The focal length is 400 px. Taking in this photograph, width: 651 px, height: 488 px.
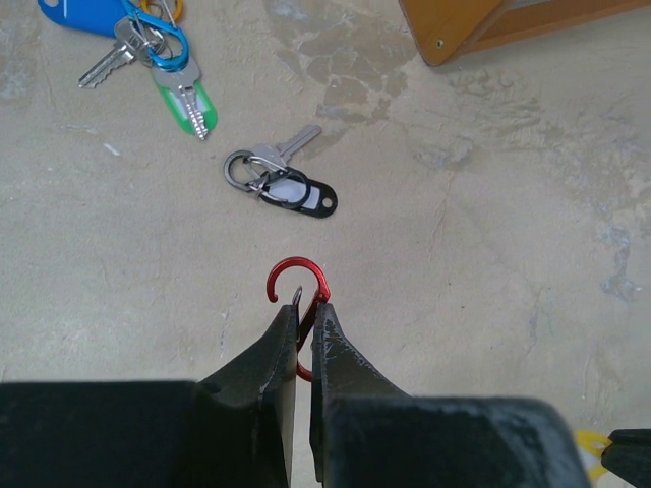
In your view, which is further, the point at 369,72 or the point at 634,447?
the point at 369,72

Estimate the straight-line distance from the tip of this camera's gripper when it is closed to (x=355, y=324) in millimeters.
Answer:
95

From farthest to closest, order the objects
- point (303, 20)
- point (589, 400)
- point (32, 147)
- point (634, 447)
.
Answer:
point (589, 400), point (303, 20), point (32, 147), point (634, 447)

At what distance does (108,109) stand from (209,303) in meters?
0.121

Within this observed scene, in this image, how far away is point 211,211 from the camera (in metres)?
0.224

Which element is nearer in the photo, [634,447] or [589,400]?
[634,447]

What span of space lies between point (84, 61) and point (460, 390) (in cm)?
29.4

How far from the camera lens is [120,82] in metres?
0.219

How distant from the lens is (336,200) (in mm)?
242

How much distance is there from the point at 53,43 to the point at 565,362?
372 mm

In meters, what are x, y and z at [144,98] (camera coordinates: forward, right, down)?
(0.222, -0.105, -0.084)

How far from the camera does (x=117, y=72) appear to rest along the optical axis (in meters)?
0.219

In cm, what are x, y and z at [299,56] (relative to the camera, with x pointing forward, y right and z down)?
(24.8, -2.0, -12.0)

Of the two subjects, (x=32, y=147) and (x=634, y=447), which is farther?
(x=32, y=147)

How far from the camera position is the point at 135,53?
0.719 ft

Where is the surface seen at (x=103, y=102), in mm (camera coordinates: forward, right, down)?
(216, -125, -80)

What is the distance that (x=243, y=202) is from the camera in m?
0.229

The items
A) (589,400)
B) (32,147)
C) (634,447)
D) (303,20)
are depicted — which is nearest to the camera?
(634,447)

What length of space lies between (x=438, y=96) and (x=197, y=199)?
0.572 feet

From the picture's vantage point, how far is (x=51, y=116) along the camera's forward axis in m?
0.209

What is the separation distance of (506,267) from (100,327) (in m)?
0.249

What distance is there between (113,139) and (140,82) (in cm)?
3.7

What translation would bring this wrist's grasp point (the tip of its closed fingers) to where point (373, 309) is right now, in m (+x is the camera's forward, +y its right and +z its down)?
(0.093, 0.034, 0.013)

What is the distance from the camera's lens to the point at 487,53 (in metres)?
0.284

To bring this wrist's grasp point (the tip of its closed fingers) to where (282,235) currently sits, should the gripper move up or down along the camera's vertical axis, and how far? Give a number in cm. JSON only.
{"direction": "up", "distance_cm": 3.2}

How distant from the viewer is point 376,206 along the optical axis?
9.82 inches

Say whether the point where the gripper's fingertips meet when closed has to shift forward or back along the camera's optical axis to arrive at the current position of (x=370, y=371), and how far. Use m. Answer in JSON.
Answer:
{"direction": "back", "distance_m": 0.063}
